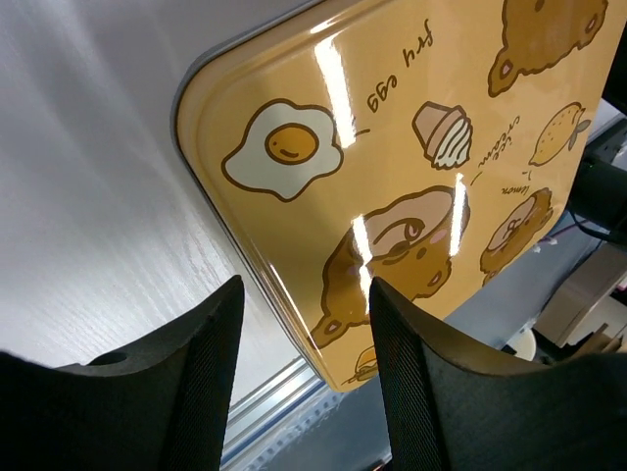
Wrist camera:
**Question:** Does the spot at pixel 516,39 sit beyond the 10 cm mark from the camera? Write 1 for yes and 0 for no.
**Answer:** 1

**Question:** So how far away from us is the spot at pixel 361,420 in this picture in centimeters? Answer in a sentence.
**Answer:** Measured from the camera, the spot at pixel 361,420 is 48.5 cm away.

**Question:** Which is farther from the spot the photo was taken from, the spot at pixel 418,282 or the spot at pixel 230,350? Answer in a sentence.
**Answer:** Given the spot at pixel 418,282 and the spot at pixel 230,350, the farther one from the lens is the spot at pixel 418,282.

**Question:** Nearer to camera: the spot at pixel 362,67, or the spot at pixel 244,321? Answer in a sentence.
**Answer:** Checking the spot at pixel 362,67 against the spot at pixel 244,321, the one with less depth is the spot at pixel 362,67.

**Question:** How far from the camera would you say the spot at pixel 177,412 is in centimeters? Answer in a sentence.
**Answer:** In this image, the depth of the spot at pixel 177,412 is roughly 7.0 cm.

